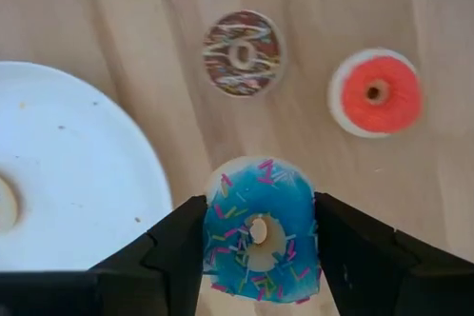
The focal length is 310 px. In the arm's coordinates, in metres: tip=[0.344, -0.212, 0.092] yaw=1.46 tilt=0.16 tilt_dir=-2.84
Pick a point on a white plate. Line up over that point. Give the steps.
White plate: pixel (46, 154)
Going straight down, the gripper lands at: (256, 201)
Gap right in the picture ~ -0.145 m
Gap up in the picture ~ -0.006 m, after correcting for the viewing angle (in raw pixels, the point is above the landing spot)
Picture right, in the arm's axes = (cos(yaw), sin(yaw)) = (cos(1.46), sin(1.46)) = (0.111, 0.994)
Picture up, in the arm's axes = (-sin(yaw), cos(yaw)) = (-0.994, 0.111)
Move = gap right * picture right + gap up * picture up = -0.145 * (0.111, 0.994) + (-0.006) * (-0.994, 0.111) = (-0.010, -0.145) m
Target = tip + move = (0.344, -0.212) + (-0.010, -0.145) = (0.334, -0.357) m
Distance to move = sqrt((-0.010)**2 + (-0.145)**2) = 0.145 m
Already lined up (within 0.02 m)? 0.145 >= 0.02, so no
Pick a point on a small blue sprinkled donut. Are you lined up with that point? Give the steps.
Small blue sprinkled donut: pixel (256, 197)
Going straight down, the gripper lands at: (256, 201)
Gap right in the picture ~ 0.000 m
Gap up in the picture ~ 0.008 m
Picture right, in the arm's axes = (cos(yaw), sin(yaw)) = (cos(1.46), sin(1.46)) = (0.111, 0.994)
Picture up, in the arm's axes = (-sin(yaw), cos(yaw)) = (-0.994, 0.111)
Move = gap right * picture right + gap up * picture up = 0.000 * (0.111, 0.994) + 0.008 * (-0.994, 0.111) = (-0.008, 0.001) m
Target = tip + move = (0.344, -0.212) + (-0.008, 0.001) = (0.336, -0.211) m
Distance to move = sqrt((-0.008)**2 + 0.001**2) = 0.008 m
Lined up (within 0.02 m)? 0.008 < 0.02, so yes
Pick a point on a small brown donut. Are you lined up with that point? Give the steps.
Small brown donut: pixel (243, 51)
Going straight down, the gripper lands at: (256, 201)
Gap right in the picture ~ -0.007 m
Gap up in the picture ~ 0.060 m
Picture right, in the arm's axes = (cos(yaw), sin(yaw)) = (cos(1.46), sin(1.46)) = (0.111, 0.994)
Picture up, in the arm's axes = (-sin(yaw), cos(yaw)) = (-0.994, 0.111)
Move = gap right * picture right + gap up * picture up = -0.007 * (0.111, 0.994) + 0.060 * (-0.994, 0.111) = (-0.060, 0.000) m
Target = tip + move = (0.344, -0.212) + (-0.060, 0.000) = (0.284, -0.212) m
Distance to move = sqrt((-0.060)**2 + 0.000**2) = 0.060 m
Lined up (within 0.02 m)? 0.060 >= 0.02, so no
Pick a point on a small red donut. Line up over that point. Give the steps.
Small red donut: pixel (376, 93)
Going straight down, the gripper lands at: (256, 201)
Gap right in the picture ~ 0.069 m
Gap up in the picture ~ 0.037 m
Picture right, in the arm's axes = (cos(yaw), sin(yaw)) = (cos(1.46), sin(1.46)) = (0.111, 0.994)
Picture up, in the arm's axes = (-sin(yaw), cos(yaw)) = (-0.994, 0.111)
Move = gap right * picture right + gap up * picture up = 0.069 * (0.111, 0.994) + 0.037 * (-0.994, 0.111) = (-0.029, 0.073) m
Target = tip + move = (0.344, -0.212) + (-0.029, 0.073) = (0.315, -0.139) m
Distance to move = sqrt((-0.029)**2 + 0.073**2) = 0.079 m
Already lined up (within 0.02 m)? 0.079 >= 0.02, so no
